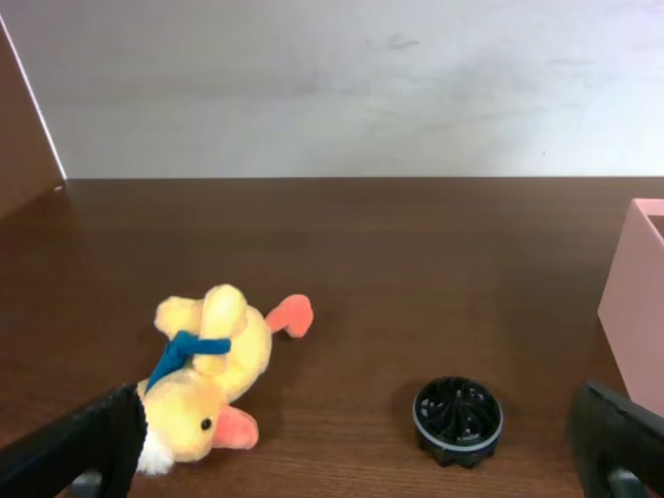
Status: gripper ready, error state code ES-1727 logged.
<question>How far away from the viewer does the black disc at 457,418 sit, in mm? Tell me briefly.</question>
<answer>Around 257 mm.</answer>
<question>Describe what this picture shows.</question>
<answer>A yellow plush toy with a blue scarf lies on a dark brown wooden surface near a round black ridged object, with part of a pink box at the right and dark gripper fingers at the lower edges.</answer>
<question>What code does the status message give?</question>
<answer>The status message gives the code ES-1727.</answer>
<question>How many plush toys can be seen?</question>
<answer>There is one plush toy.</answer>
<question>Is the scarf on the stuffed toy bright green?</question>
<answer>No, the scarf is blue.</answer>
